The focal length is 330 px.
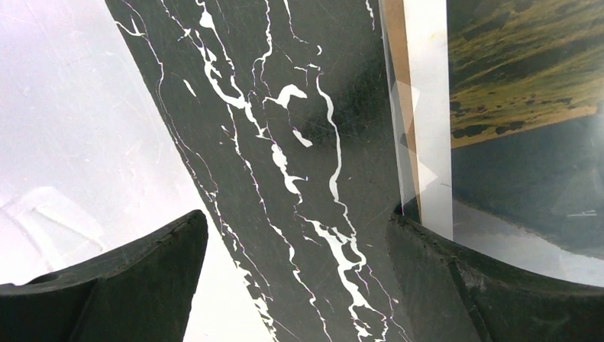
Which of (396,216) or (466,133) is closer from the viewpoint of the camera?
(466,133)

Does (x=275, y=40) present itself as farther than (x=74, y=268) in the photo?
Yes

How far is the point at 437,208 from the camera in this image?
13.3 centimetres

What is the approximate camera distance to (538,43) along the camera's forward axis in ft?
0.301

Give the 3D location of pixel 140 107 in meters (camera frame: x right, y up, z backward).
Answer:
(-0.110, 0.043, -0.224)

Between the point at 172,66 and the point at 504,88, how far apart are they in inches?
5.97

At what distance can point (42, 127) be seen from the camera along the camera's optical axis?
7.63 inches

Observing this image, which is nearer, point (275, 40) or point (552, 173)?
point (552, 173)

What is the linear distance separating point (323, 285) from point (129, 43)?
0.179 meters

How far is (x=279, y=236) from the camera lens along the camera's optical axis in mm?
199

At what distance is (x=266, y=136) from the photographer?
16.4 cm

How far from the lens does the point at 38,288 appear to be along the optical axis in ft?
0.200

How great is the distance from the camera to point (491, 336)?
6.9cm

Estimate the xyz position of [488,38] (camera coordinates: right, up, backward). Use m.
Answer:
(0.055, 0.039, -0.097)

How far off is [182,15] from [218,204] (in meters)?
0.112

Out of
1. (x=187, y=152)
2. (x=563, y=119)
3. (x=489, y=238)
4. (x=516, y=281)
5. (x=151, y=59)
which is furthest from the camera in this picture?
(x=187, y=152)

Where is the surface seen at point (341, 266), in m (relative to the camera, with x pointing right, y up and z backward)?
(0.022, -0.053, -0.183)

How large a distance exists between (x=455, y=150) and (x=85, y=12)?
0.210 metres

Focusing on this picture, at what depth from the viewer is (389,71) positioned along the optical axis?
119mm

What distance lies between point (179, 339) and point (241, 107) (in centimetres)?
10.4

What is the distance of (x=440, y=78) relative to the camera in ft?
0.357

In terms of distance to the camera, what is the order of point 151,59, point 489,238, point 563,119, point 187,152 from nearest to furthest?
1. point 563,119
2. point 489,238
3. point 151,59
4. point 187,152

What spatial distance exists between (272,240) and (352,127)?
0.099 m
